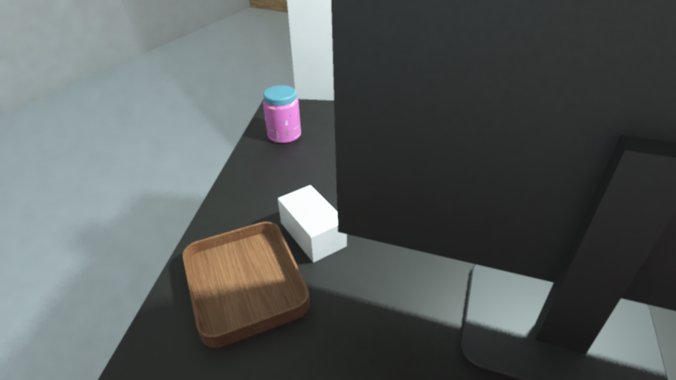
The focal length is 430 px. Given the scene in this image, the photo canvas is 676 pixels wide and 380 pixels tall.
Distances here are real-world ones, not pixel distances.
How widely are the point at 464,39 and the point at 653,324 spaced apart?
1.437 ft

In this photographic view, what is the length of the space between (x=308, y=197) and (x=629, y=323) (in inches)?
17.82

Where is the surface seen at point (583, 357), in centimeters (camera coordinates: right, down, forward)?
(28.3, 19.2, 49.2)

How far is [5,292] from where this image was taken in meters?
1.58

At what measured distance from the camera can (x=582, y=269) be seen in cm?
42.5

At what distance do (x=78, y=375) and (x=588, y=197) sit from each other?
1498mm

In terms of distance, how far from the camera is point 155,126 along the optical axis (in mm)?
2531

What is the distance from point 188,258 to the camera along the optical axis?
0.63 meters

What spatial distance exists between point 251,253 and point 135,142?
2057mm

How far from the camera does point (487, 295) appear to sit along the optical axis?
1.846ft

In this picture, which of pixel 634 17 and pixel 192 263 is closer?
pixel 634 17

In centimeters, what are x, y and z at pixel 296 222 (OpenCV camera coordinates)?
(-6.2, 4.8, 62.8)

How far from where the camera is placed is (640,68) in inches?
12.90

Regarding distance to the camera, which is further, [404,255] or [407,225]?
[404,255]

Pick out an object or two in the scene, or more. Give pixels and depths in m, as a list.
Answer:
- tray (244, 283): 0.595 m
- box (311, 222): 0.616 m
- jar (281, 114): 0.837 m

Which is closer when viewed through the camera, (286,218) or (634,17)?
(634,17)

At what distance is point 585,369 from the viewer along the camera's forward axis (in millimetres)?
480

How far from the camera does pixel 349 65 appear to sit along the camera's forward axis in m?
0.41
